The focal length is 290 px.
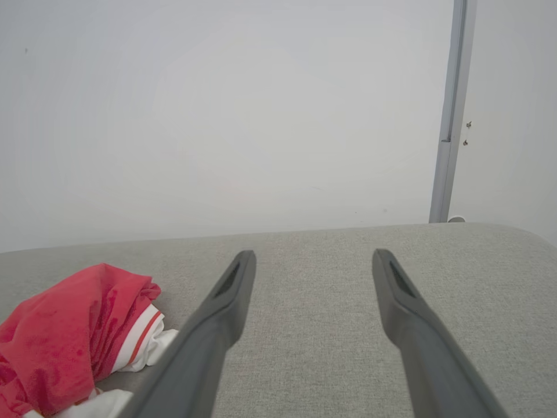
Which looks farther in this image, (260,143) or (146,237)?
(146,237)

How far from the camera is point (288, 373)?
0.822ft

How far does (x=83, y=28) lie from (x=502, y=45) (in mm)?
793

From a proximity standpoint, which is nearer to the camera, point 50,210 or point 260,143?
point 260,143

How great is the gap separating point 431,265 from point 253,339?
0.235 m

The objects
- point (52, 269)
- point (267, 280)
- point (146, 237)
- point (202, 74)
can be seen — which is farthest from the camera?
point (146, 237)

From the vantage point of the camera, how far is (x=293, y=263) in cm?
39.2

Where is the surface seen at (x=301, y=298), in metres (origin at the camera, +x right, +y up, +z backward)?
(0.027, -0.102, -0.328)

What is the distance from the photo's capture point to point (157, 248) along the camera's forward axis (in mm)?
491

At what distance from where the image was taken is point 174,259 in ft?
1.457

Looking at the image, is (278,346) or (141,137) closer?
(278,346)

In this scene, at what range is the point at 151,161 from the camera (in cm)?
63.0

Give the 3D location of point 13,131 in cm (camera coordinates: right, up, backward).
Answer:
(-55.0, 16.1, -63.6)

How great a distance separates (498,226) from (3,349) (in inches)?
23.80

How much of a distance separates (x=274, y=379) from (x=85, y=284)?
7.36 inches

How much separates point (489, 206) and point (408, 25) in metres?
0.463

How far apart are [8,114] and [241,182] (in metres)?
0.490

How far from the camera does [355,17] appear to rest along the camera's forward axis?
48.6 cm

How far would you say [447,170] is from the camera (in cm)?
62.7

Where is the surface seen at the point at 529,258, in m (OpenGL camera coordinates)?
(0.336, -0.066, -0.351)

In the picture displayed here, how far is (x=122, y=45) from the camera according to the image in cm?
54.6

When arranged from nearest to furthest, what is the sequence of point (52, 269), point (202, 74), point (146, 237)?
point (52, 269) → point (202, 74) → point (146, 237)

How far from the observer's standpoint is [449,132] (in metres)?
0.595
